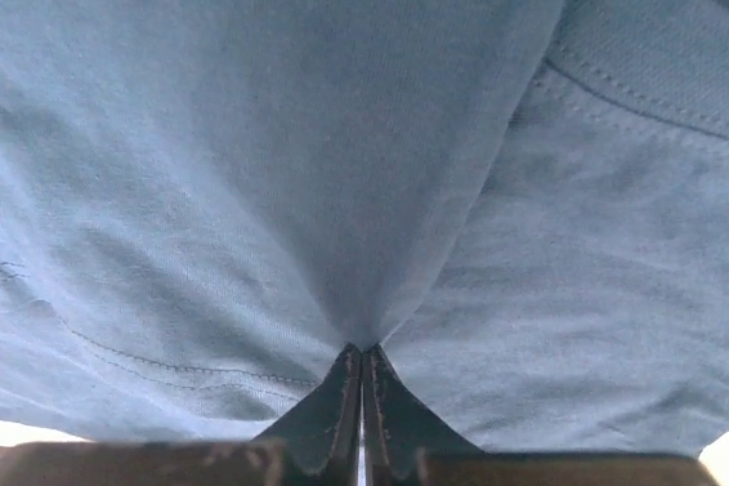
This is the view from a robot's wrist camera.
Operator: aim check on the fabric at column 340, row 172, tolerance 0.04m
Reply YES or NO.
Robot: NO
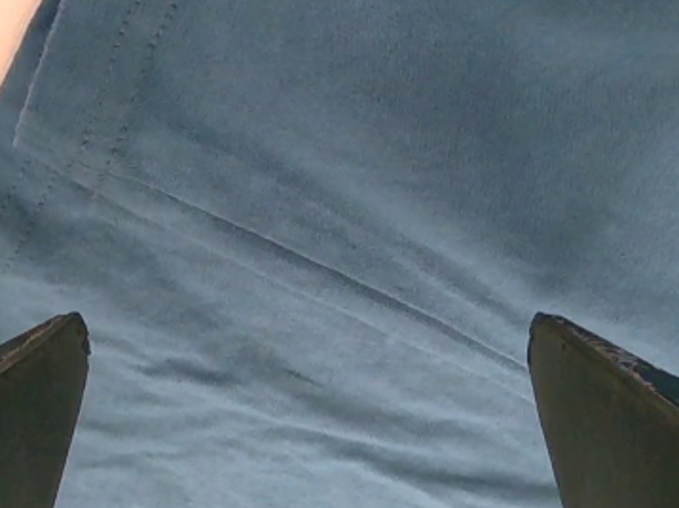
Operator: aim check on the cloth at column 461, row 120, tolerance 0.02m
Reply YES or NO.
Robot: NO
